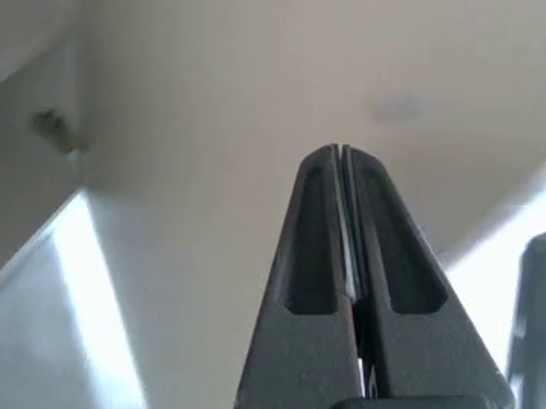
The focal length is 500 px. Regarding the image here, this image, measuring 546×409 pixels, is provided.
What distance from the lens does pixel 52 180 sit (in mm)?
688

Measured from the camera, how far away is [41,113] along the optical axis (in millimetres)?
597

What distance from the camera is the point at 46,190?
667 millimetres

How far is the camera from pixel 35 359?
69.5 centimetres

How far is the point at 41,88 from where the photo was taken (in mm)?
568

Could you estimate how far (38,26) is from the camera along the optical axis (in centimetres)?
45.2

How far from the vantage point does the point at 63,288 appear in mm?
751

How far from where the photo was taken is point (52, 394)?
68.7cm
